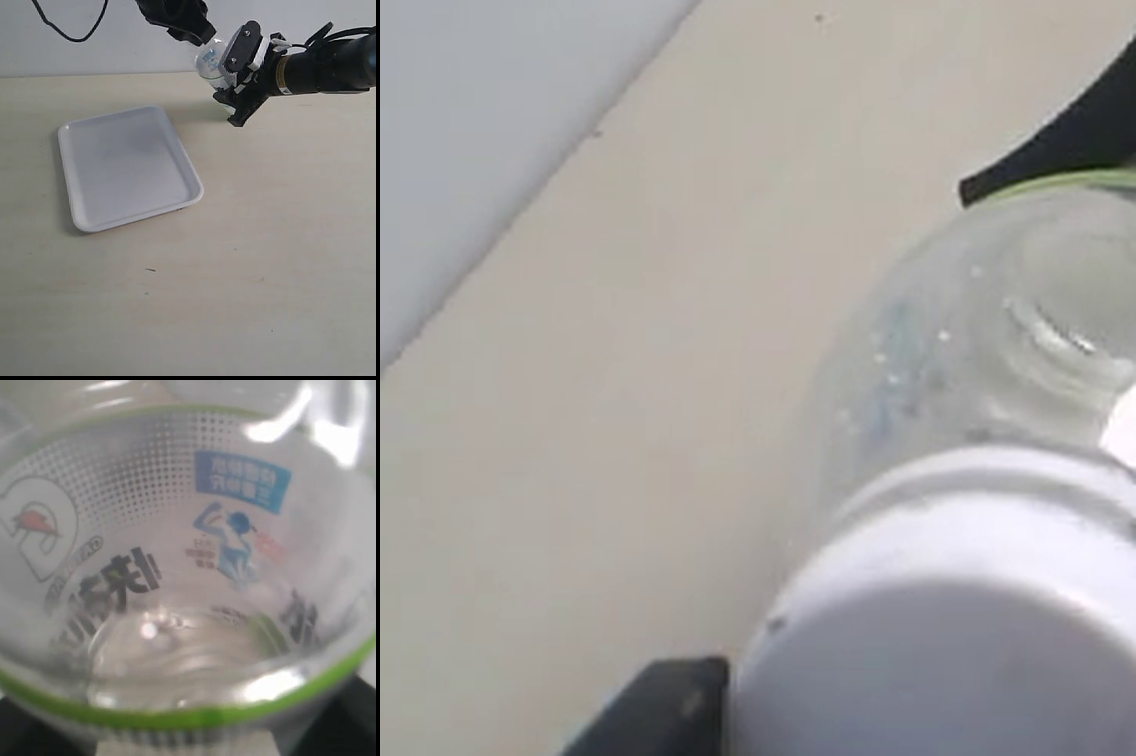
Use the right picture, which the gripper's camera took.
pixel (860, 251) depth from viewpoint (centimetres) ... 36
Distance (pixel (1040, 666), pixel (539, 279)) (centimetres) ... 29
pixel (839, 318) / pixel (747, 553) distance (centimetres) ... 6
